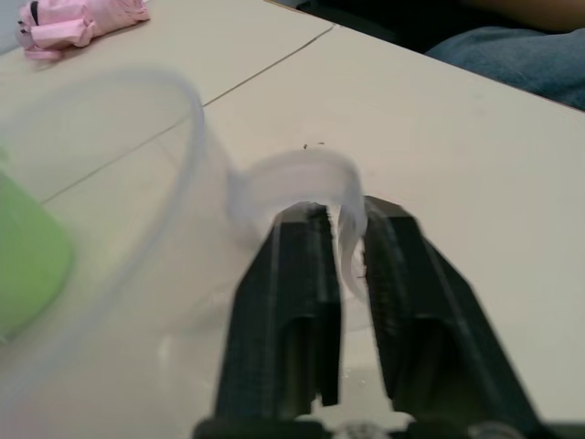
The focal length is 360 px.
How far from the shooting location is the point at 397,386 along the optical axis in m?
0.07

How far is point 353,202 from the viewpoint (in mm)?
85

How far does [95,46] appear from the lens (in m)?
0.43

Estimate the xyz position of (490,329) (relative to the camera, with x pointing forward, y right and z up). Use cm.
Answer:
(6.3, 3.5, -2.0)

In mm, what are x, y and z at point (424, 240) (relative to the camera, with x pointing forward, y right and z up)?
(71, 26, -5)

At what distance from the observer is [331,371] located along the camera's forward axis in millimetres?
71

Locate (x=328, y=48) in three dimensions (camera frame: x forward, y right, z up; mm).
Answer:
(290, 29, 137)

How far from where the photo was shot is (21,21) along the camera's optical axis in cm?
42.7

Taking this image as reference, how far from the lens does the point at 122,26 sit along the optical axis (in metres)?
0.45

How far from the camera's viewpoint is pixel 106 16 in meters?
0.43

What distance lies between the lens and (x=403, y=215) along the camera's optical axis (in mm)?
76

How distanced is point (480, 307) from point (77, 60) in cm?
49.5

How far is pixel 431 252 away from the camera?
0.227ft
